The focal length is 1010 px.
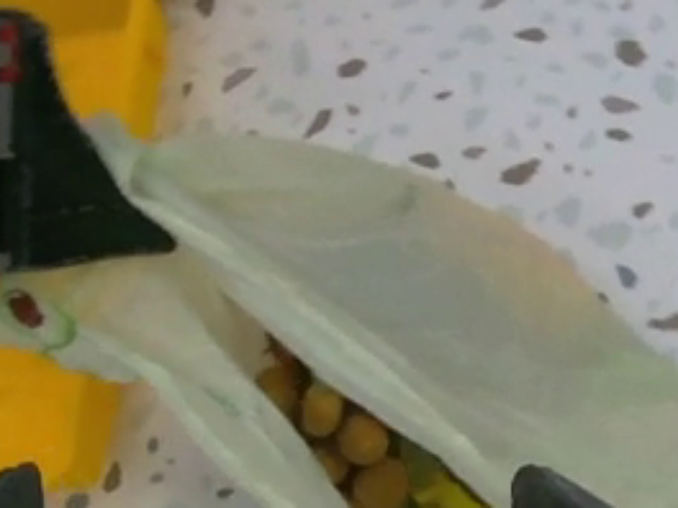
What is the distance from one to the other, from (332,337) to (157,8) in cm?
41.5

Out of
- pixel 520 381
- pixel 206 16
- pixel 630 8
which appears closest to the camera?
pixel 520 381

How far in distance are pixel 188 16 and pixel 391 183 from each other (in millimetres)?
319

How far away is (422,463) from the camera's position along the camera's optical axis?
475 mm

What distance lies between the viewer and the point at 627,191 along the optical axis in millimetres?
593

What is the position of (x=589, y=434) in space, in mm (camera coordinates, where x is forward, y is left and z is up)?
(451, -111, -81)

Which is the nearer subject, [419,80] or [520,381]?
[520,381]

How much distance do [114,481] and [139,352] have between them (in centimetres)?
20.9

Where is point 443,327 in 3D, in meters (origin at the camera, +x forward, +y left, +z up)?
(0.472, -0.048, -0.035)

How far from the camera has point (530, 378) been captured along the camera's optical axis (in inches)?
18.47

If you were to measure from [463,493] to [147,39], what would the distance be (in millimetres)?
371

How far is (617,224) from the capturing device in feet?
1.918

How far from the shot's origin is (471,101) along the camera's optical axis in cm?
64.6

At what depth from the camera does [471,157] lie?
0.628 meters

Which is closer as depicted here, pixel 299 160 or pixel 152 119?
pixel 299 160

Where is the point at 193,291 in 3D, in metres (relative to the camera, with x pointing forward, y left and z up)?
(0.439, 0.064, -0.017)

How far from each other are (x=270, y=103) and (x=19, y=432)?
0.882ft

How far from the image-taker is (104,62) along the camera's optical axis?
2.398ft

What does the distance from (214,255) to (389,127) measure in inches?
10.66

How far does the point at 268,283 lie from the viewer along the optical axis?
38.2 centimetres

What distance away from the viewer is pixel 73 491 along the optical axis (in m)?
0.586

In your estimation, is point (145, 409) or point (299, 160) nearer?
point (299, 160)

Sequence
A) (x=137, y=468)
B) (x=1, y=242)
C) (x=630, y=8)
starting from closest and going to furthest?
(x=1, y=242)
(x=137, y=468)
(x=630, y=8)
